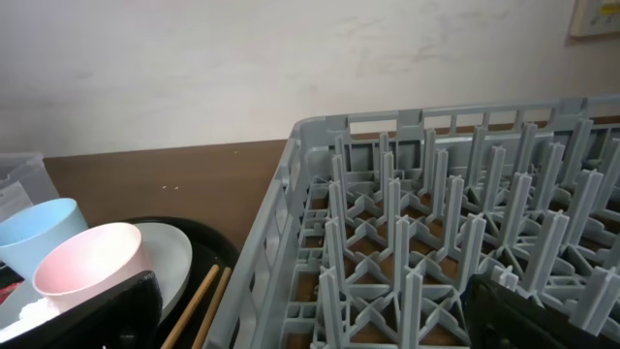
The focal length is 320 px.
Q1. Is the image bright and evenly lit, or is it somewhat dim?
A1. Somewhat dim

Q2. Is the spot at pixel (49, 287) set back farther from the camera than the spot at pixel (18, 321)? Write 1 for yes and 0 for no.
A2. 0

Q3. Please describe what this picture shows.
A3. A grey plastic rack with upright pegs stands on a brown surface against a pale wall, with a pink cup-like container, a light blue one, a dark round tray and two thin wooden sticks to its left.

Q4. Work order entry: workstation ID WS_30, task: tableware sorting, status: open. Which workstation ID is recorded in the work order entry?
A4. WS_30

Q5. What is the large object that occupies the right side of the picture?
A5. A grey plastic dish rack

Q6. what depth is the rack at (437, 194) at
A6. 35.5 centimeters

